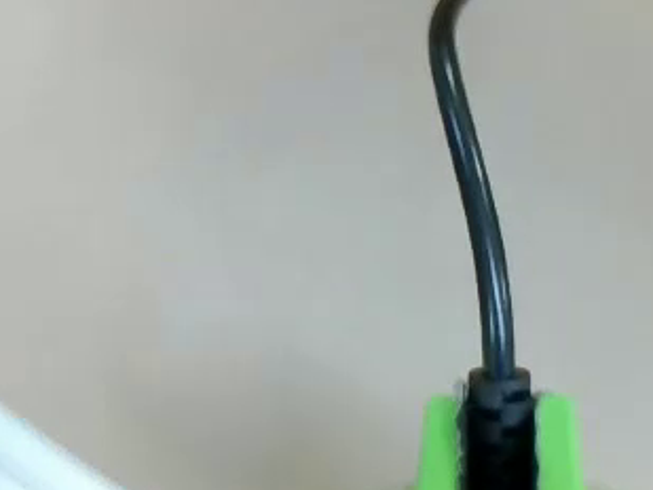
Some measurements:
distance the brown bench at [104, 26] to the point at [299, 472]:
21.3 cm
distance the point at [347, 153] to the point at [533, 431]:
21.4 cm
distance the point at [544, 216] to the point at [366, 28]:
11.6 cm
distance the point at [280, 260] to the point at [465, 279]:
7.9 cm
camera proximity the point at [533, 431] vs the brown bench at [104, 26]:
the point at [533, 431]
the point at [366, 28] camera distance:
33.6 cm
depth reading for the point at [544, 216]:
32.6 cm
